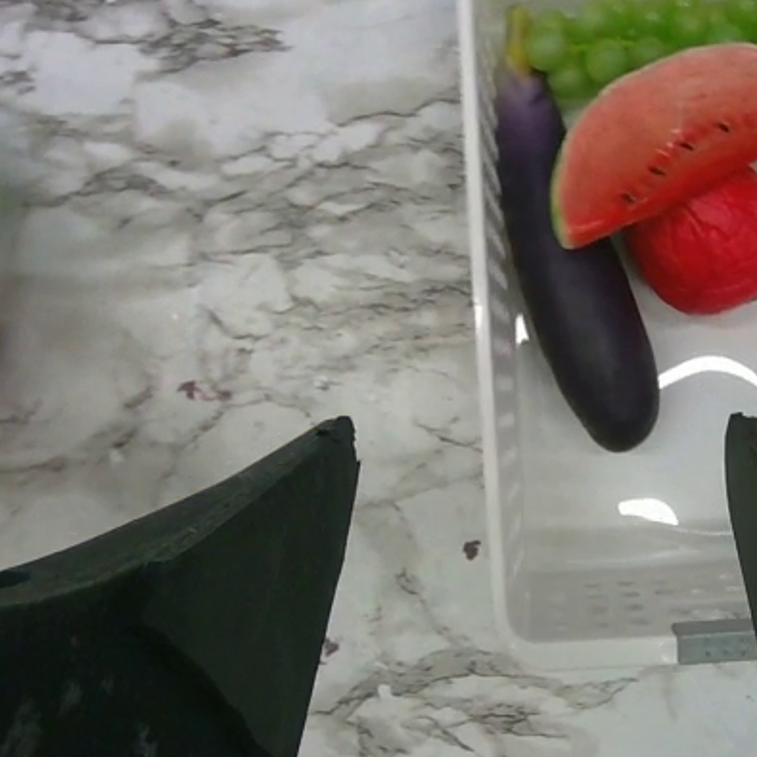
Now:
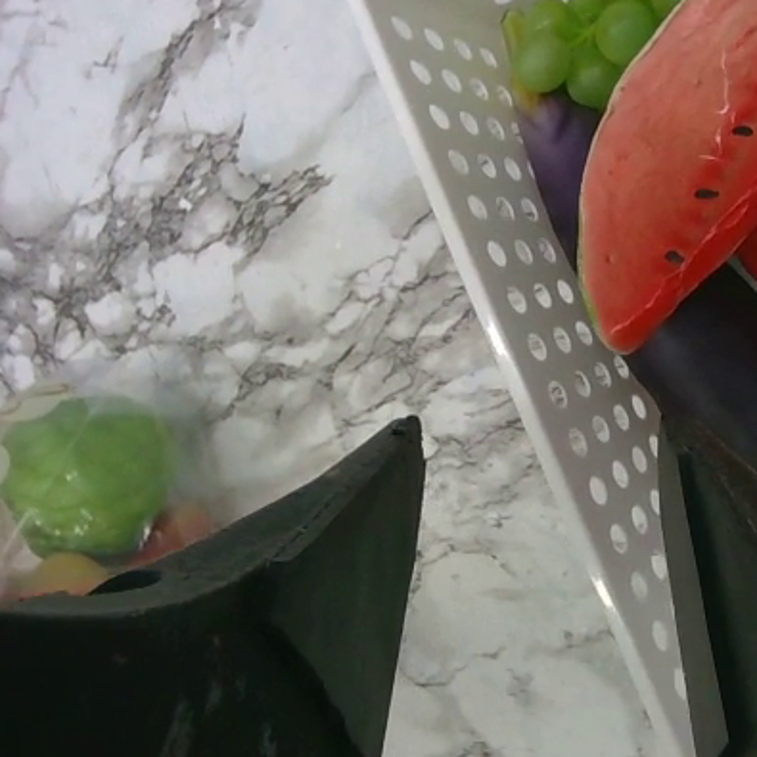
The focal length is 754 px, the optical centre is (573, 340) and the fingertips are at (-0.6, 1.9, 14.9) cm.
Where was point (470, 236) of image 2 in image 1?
[479, 132]
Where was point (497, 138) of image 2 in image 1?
[489, 83]
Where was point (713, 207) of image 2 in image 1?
[659, 180]
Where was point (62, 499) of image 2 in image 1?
out of view
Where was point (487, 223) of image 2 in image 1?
[484, 131]
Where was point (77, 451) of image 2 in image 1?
out of view
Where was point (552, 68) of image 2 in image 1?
[555, 56]
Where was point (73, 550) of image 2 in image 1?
out of view
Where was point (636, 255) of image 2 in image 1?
[600, 188]
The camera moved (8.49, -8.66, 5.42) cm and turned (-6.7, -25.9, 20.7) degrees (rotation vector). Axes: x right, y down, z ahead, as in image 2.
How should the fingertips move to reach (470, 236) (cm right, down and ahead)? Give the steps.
Same point in image 1: (479, 132)
Lens distortion: small
Corrected for the turn = (479, 132) rotated by (6.7, 25.9, -20.7) degrees = (733, 14)
Parallax in x = 733 − 470 = 263 px
Pixels from centre = 733 − 573 = 160 px
Depth = (focal length × move right − pixels from centre × move ahead) / parallax = (754 × 8.49 − 160 × 5.42) / 263 = (6401.46 − 867.2) / 263 = 5534.26 / 263 = 21.0 cm
Right of the camera = (x − centre x) × depth / focal length = (470 − 573) × 21.0 / 754 = -2.9 cm
Down from the camera = (y − centre y) × depth / focal length = (236 − 340) × 21.0 / 754 = -2.9 cm
Offset = (right, down, depth) − fingertips = (-2.9, -2.9, 21.0) − (-0.6, 1.9, 14.9) = (-2.3, -4.8, 6.1) cm
Between the fingers? no
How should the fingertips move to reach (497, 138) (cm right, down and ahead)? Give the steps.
Same point in image 1: (489, 83)
Lens distortion: small
Corrected for the turn = (489, 83) rotated by (6.7, 25.9, -20.7) degrees = (725, -41)
Parallax in x = 725 − 497 = 228 px
Pixels from centre = 725 − 573 = 152 px
Depth = (focal length × move right − pixels from centre × move ahead) / parallax = (754 × 8.49 − 152 × 5.42) / 228 = (6401.46 − 823.84) / 228 = 5577.62 / 228 = 24.5 cm
Right of the camera = (x − centre x) × depth / focal length = (497 − 573) × 24.5 / 754 = -2.5 cm
Down from the camera = (y − centre y) × depth / focal length = (138 − 340) × 24.5 / 754 = -6.6 cm
Offset = (right, down, depth) − fingertips = (-2.5, -6.6, 24.5) − (-0.6, 1.9, 14.9) = (-1.9, -8.5, 9.6) cm
Between the fingers? no
